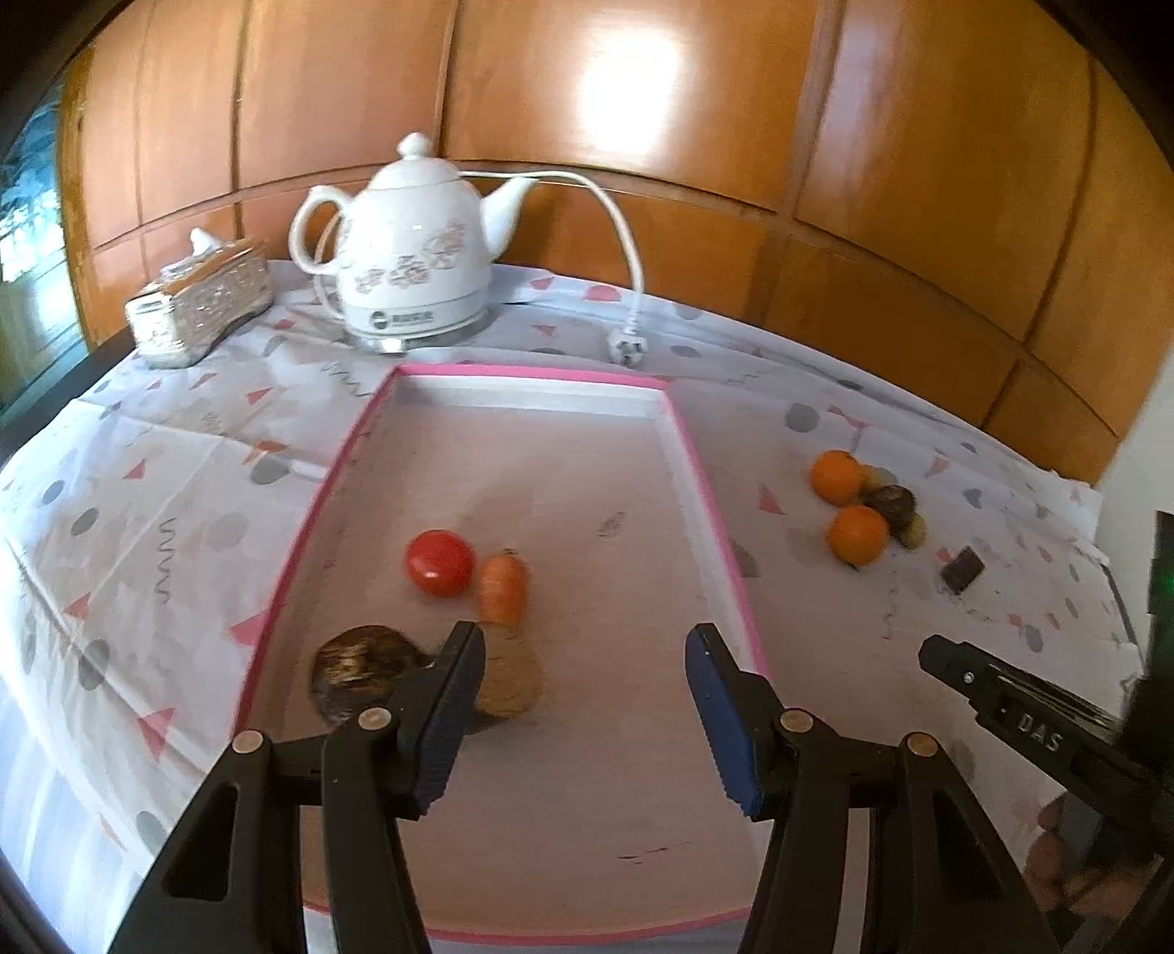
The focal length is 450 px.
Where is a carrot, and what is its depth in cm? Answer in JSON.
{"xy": [503, 587], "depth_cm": 17.8}
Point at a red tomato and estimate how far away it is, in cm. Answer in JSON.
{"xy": [439, 561], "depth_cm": 17.8}
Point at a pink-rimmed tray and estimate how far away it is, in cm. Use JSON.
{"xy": [343, 470], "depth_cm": 20.9}
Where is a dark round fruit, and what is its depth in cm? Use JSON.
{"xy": [359, 671], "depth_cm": 13.2}
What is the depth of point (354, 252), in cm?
29.7
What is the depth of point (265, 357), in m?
0.335
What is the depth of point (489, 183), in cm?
39.8
